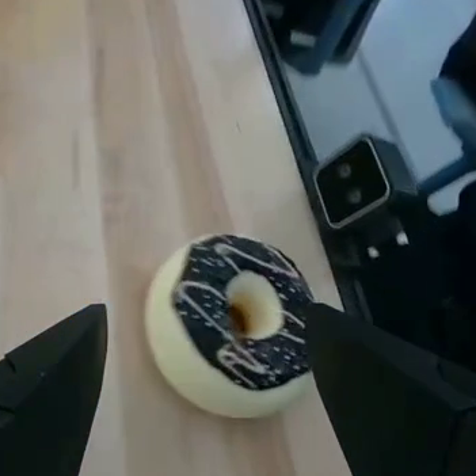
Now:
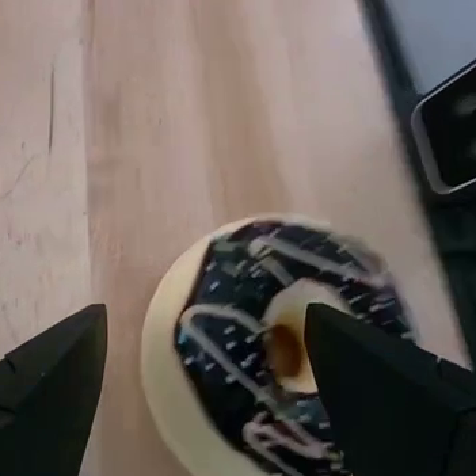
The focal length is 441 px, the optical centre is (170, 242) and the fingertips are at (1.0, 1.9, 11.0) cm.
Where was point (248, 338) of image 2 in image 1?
[218, 302]
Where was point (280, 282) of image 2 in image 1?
[235, 271]
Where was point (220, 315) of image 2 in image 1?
[201, 287]
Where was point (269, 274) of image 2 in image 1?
[229, 265]
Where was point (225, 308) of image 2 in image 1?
[204, 283]
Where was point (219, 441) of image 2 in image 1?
[202, 361]
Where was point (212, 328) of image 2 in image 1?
[196, 295]
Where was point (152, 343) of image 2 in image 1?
[155, 306]
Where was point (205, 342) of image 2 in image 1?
[192, 302]
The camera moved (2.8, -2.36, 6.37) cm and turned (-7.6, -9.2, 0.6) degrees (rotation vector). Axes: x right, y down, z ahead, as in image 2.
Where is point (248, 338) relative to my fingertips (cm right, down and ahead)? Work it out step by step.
Same point in image 1: (218, 302)
Lens distortion: small
With the camera's turn undone = (218, 302) rotated by (7.6, 9.2, -0.6) degrees = (291, 243)
Parallax in y = 243 - 338 = -95 px
Pixels from centre = 243 - 242 = 1 px
Depth = (focal length × move down - pixels from centre × move ahead) / parallax = (441 × (-2.36) - 1 × 6.37) / (-95) = (-1040.76 - 6.37) / (-95) = -1047.13 / (-95) = 11.0 cm
Right of the camera = (x - centre x) × depth / focal length = (248 - 170) × 11.0 / 441 = 1.9 cm
Down from the camera = (y - centre y) × depth / focal length = (338 - 242) × 11.0 / 441 = 2.4 cm
From the fingertips = (right, down, depth) - fingertips = (1.9, 2.4, 11.0) - (1.0, 1.9, 11.0) = (0.9, 0.5, 0.0) cm
Is that point where the fingertips would close? yes
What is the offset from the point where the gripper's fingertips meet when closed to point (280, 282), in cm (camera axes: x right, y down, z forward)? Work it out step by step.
Same point in image 1: (235, 271)
Lens distortion: small
With the camera's turn undone = (235, 271) rotated by (7.6, 9.2, -0.6) degrees = (310, 211)
Parallax in y = 211 - 282 = -71 px
Pixels from centre = 211 - 242 = -31 px
Depth = (focal length × move down - pixels from centre × move ahead) / parallax = (441 × (-2.36) - (-31) × 6.37) / (-71) = (-1040.76 - (-197.47)) / (-71) = -843.29 / (-71) = 11.9 cm
Right of the camera = (x - centre x) × depth / focal length = (280 - 170) × 11.9 / 441 = 3.0 cm
Down from the camera = (y - centre y) × depth / focal length = (282 - 242) × 11.9 / 441 = 1.1 cm
From the fingertips = (right, down, depth) - fingertips = (3.0, 1.1, 11.9) - (1.0, 1.9, 11.0) = (2.0, -0.8, 0.9) cm
Is that point where the fingertips would close? maybe
